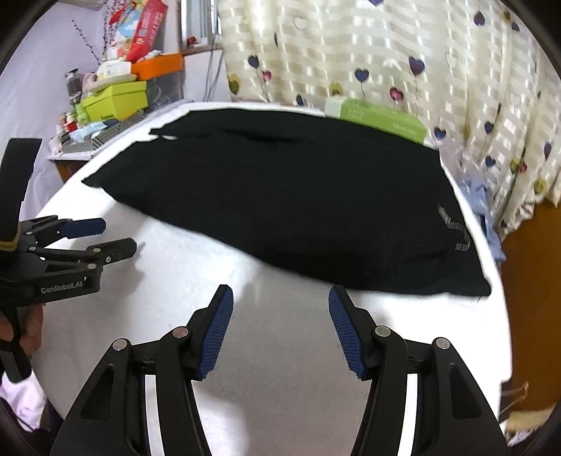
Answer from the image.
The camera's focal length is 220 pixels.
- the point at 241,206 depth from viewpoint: 20.6 cm
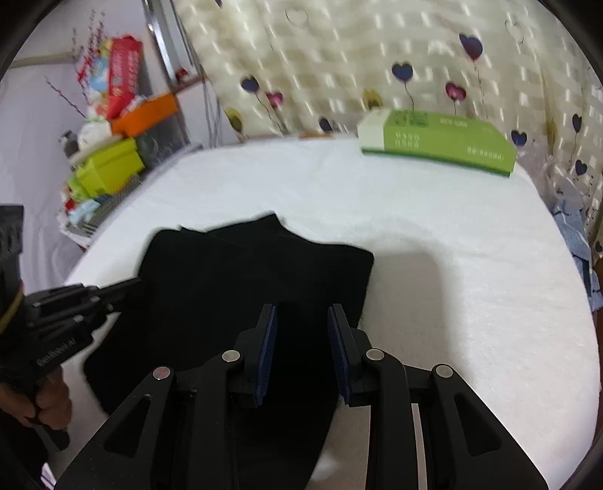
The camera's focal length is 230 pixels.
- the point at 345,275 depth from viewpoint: 16.1 cm
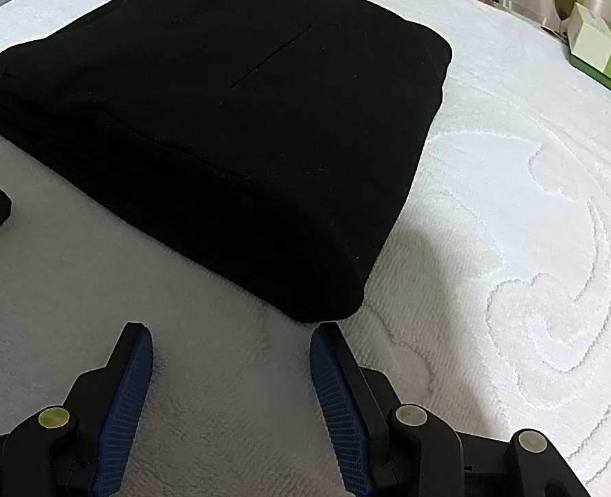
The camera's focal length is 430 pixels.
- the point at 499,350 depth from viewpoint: 13.7 cm
